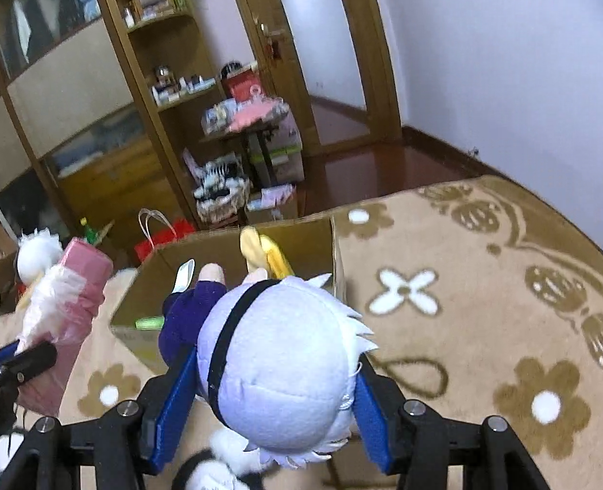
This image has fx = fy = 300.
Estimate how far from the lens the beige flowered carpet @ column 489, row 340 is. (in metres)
0.265 m

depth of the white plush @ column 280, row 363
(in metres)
0.089 m

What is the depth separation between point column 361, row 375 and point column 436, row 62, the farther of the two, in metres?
1.295 m

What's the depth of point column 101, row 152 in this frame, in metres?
1.241 m

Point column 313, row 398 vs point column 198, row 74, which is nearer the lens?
point column 313, row 398

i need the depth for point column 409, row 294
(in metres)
0.346 m

